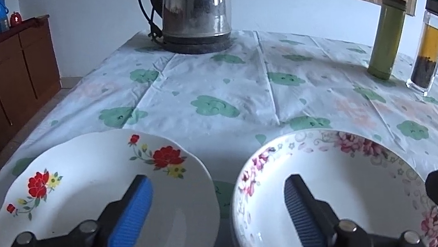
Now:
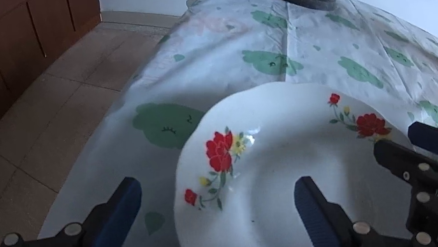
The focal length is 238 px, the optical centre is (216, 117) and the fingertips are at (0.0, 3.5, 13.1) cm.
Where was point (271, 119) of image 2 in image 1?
[81, 161]
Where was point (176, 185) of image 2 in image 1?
[4, 201]
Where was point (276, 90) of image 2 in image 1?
[86, 139]
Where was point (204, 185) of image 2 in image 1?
[21, 203]
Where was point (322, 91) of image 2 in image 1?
[125, 135]
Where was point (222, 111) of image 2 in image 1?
[44, 158]
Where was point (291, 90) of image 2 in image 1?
[98, 137]
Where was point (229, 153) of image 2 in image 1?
[44, 186]
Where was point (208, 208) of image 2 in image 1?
[21, 217]
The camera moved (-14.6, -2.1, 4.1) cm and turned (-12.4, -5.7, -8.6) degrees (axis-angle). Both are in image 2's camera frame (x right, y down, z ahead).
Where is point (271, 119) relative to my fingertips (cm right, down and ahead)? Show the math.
Same point in image 1: (81, 161)
Lens distortion: too large to triangulate
Depth ≈ 16.6 cm
Right of the camera = (x − centre x) × depth ÷ focal length = (271 − 216) × 16.6 ÷ 238 = 3.8 cm
Down from the camera = (y − centre y) × depth ÷ focal length = (119 − 117) × 16.6 ÷ 238 = 0.1 cm
From the fingertips = (right, down, depth) − fingertips = (3.8, 0.1, 16.6) − (0.0, 3.5, 13.1) = (3.8, -3.4, 3.5) cm
If I closed now, would that point be between the fingertips? no
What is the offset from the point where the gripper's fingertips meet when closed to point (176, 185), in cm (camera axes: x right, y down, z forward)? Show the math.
Same point in image 1: (4, 201)
Lens distortion: too large to triangulate
Depth ≈ 11.2 cm
Right of the camera = (x − centre x) × depth ÷ focal length = (176 − 216) × 11.2 ÷ 238 = -1.9 cm
Down from the camera = (y − centre y) × depth ÷ focal length = (185 − 117) × 11.2 ÷ 238 = 3.2 cm
From the fingertips = (right, down, depth) − fingertips = (-1.9, 3.2, 11.2) − (0.0, 3.5, 13.1) = (-1.9, -0.3, -1.9) cm
If I closed now, would that point be between the fingertips? yes
